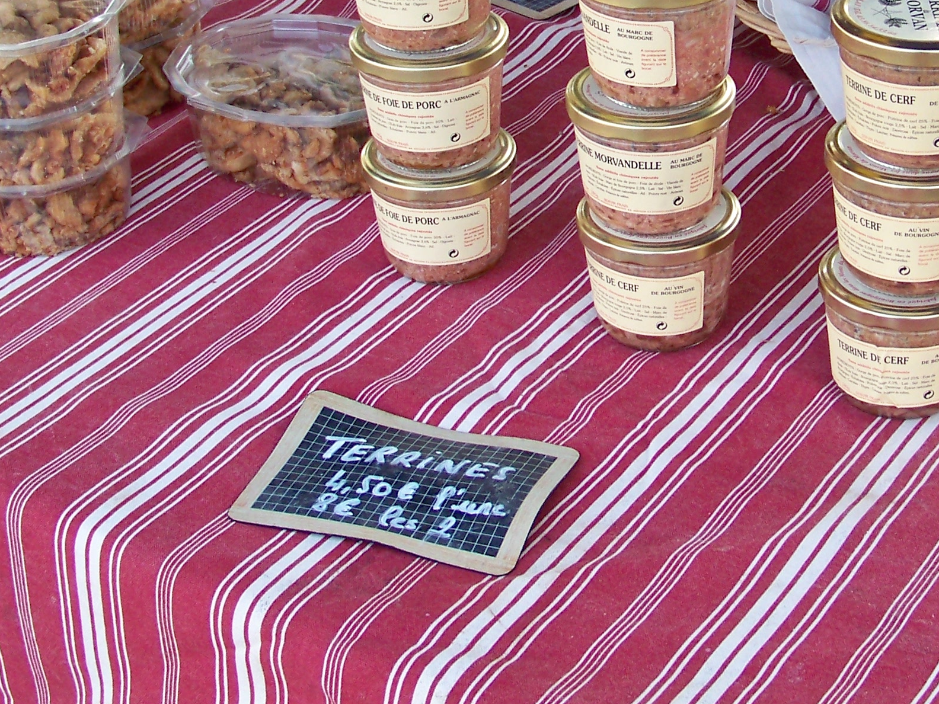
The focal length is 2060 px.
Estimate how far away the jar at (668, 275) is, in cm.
110.9
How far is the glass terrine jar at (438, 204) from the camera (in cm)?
116.4
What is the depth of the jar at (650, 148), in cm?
106.2
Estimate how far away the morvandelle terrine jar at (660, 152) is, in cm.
106.2
